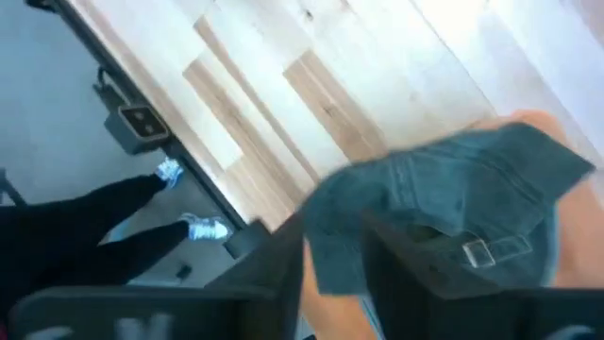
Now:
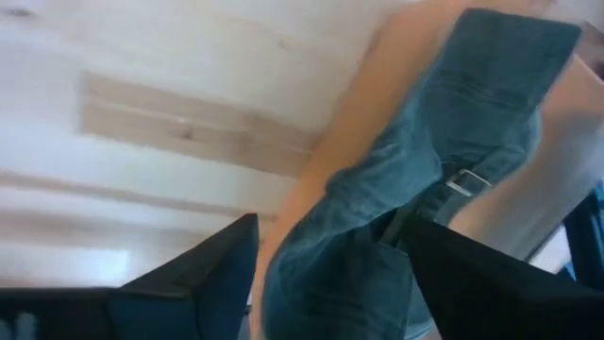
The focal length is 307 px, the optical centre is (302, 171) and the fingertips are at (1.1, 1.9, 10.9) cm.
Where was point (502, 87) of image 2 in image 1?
[529, 181]
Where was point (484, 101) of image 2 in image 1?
[513, 187]
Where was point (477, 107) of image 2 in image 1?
[507, 190]
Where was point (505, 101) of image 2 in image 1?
[528, 193]
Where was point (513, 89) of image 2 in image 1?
[536, 186]
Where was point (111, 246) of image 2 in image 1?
[238, 141]
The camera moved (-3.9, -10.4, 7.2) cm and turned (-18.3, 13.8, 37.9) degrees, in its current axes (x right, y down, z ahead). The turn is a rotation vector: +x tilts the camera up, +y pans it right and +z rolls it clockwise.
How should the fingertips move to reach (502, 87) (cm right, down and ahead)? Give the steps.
Same point in image 1: (529, 181)
Lens distortion: small
With the camera's turn undone = (529, 181) rotated by (18.3, -13.8, -37.9) degrees = (382, -26)
Parallax in x = 382 - 502 = -120 px
Pixels from centre = 382 - 302 = 80 px
Depth = (focal length * move right - pixels from centre * move ahead) / parallax = (307 * (-3.9) - 80 * 7.2) / (-120) = (-1197.3 - 576) / (-120) = -1773.3 / (-120) = 14.8 cm
Right of the camera ≈ 9.8 cm
Down from the camera ≈ -4.1 cm
From the fingertips = (right, down, depth) - fingertips = (9.8, -4.1, 14.8) - (1.1, 1.9, 10.9) = (8.7, -6.0, 3.9) cm
Between the fingers? no
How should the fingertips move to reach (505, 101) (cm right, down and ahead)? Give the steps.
Same point in image 1: (528, 193)
Lens distortion: small
With the camera's turn undone = (528, 193) rotated by (18.3, -13.8, -37.9) degrees = (386, -15)
Parallax in x = 386 - 505 = -119 px
Pixels from centre = 386 - 302 = 84 px
Depth = (focal length * move right - pixels from centre * move ahead) / parallax = (307 * (-3.9) - 84 * 7.2) / (-119) = (-1197.3 - 604.8) / (-119) = -1802.1 / (-119) = 15.1 cm
Right of the camera = (x - centre x) * depth / focal length = (505 - 302) * 15.1 / 307 = 10.0 cm
Down from the camera = (y - centre y) * depth / focal length = (101 - 171) * 15.1 / 307 = -3.4 cm
From the fingertips = (right, down, depth) - fingertips = (10.0, -3.4, 15.1) - (1.1, 1.9, 10.9) = (8.9, -5.3, 4.2) cm
Between the fingers? no
